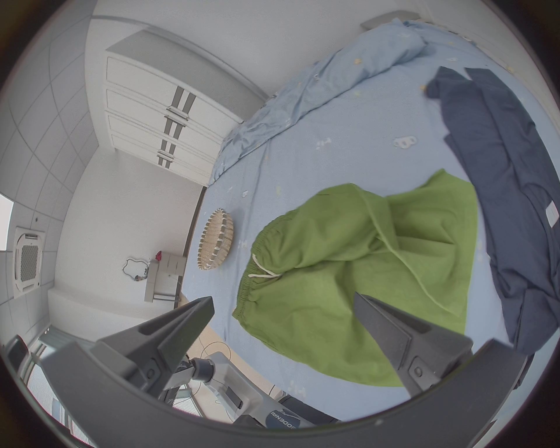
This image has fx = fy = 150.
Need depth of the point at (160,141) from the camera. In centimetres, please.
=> 136.7 centimetres.
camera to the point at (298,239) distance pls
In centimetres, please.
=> 27.9 centimetres.
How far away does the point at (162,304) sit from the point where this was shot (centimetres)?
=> 242.6 centimetres.
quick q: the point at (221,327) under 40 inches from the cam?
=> Yes.
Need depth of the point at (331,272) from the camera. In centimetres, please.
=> 24.7 centimetres.
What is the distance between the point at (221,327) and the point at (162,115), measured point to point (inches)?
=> 70.6 inches.
